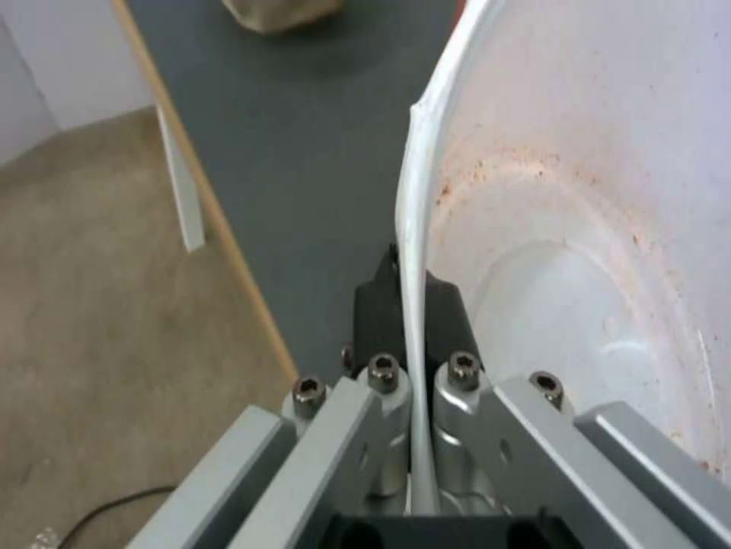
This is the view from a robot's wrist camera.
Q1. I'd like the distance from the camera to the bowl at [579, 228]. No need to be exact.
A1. approx. 19 cm

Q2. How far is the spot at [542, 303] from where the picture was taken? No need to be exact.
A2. approx. 19 cm

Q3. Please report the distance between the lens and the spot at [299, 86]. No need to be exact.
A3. approx. 36 cm

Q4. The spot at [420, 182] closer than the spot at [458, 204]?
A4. yes

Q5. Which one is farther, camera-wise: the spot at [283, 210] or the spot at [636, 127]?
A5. the spot at [283, 210]

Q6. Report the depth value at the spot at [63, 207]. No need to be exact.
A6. approx. 110 cm

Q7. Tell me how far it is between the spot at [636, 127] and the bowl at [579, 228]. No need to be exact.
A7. approx. 4 cm

